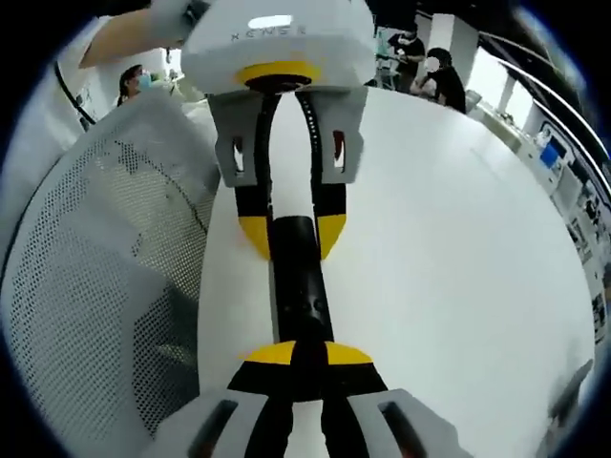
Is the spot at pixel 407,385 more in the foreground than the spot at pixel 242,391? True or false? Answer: false
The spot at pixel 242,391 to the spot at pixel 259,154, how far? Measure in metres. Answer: 0.121
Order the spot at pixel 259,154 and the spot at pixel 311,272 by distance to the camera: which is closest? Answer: spot at pixel 259,154
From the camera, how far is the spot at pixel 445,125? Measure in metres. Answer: 0.432
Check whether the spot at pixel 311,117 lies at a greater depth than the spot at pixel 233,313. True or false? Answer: false
